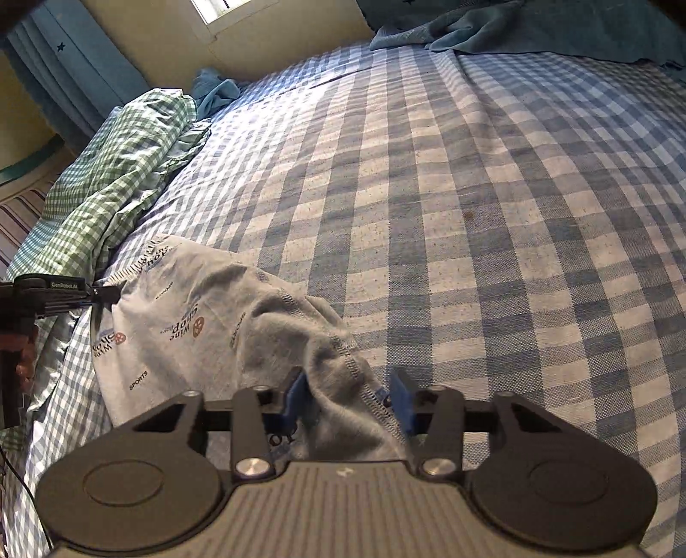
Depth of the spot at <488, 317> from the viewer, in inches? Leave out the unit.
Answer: 7
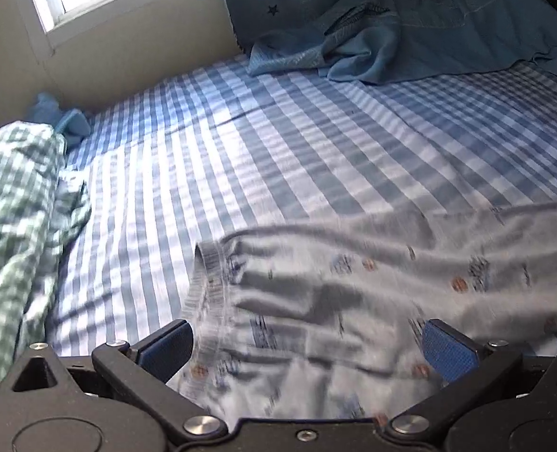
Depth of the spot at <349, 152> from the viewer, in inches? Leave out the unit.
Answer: 21
